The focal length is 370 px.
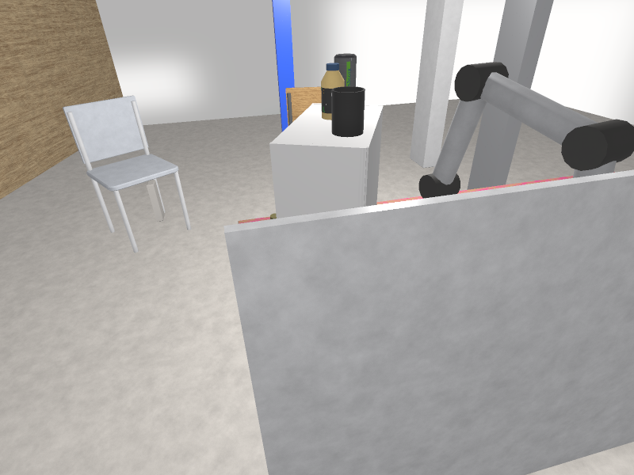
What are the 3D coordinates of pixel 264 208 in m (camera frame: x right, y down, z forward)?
(-0.406, -0.223, 2.860)

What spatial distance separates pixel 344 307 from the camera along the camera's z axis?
2.057 feet

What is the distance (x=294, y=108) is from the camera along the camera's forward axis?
2.57 m

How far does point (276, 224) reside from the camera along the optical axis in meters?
0.52

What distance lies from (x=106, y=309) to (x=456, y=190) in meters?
1.78

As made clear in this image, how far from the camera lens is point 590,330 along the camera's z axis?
85.0cm

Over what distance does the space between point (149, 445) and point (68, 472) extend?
0.26m

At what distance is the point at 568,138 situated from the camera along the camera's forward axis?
75.1cm

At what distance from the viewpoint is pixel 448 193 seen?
117.4cm

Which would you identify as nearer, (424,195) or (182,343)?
(424,195)

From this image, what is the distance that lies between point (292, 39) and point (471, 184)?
5.172 feet

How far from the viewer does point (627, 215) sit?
0.68 meters

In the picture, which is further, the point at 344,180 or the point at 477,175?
the point at 477,175

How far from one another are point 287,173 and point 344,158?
0.412 ft

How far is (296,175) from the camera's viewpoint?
0.77m

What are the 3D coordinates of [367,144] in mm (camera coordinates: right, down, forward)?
(98, -182, 727)

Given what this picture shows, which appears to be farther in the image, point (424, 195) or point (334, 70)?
point (424, 195)

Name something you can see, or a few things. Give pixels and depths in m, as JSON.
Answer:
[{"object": "bottle", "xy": [326, 85], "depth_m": 0.854}, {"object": "mug", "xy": [348, 111], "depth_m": 0.743}]
